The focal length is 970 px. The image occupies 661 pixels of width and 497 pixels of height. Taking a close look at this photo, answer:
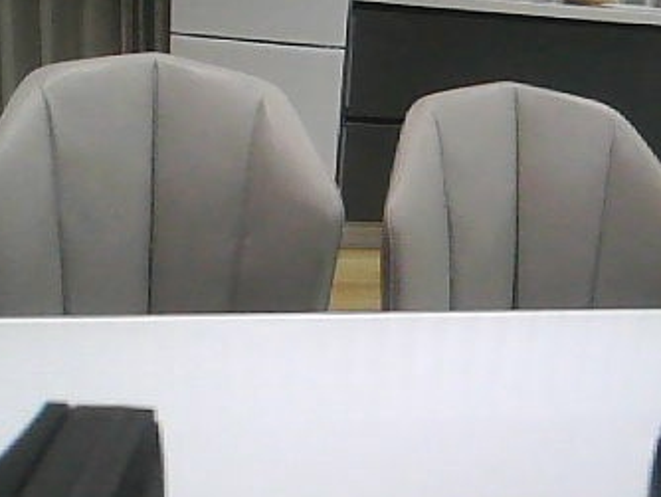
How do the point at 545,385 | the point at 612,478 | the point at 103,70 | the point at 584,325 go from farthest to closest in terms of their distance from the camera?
the point at 103,70, the point at 584,325, the point at 545,385, the point at 612,478

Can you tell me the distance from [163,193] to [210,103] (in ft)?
0.455

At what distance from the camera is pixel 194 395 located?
0.761 m

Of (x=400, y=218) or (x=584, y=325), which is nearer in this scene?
(x=584, y=325)

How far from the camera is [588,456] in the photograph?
706mm

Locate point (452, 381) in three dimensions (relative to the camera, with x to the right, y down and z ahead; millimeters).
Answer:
(103, 112, 812)

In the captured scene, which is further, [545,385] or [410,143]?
[410,143]

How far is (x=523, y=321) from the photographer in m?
0.955

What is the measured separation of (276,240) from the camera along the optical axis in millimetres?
1320

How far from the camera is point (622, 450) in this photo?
718mm

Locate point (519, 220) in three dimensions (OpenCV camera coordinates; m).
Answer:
(0.281, -0.041, 1.427)

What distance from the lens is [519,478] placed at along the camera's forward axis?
67.0cm

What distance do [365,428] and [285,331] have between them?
7.51 inches

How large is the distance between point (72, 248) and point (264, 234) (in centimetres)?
24.8

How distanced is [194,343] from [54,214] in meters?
0.506

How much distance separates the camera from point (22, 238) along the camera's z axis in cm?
124.5

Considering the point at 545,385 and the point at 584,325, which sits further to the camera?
the point at 584,325

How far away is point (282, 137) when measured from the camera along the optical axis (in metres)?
1.330

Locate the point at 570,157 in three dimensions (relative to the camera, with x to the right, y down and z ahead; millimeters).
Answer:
(356, -135, 1416)

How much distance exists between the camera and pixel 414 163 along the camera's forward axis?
1336 millimetres

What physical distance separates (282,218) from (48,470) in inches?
48.07

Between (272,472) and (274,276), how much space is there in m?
0.676

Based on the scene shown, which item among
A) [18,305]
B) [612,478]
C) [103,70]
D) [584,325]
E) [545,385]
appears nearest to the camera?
[612,478]
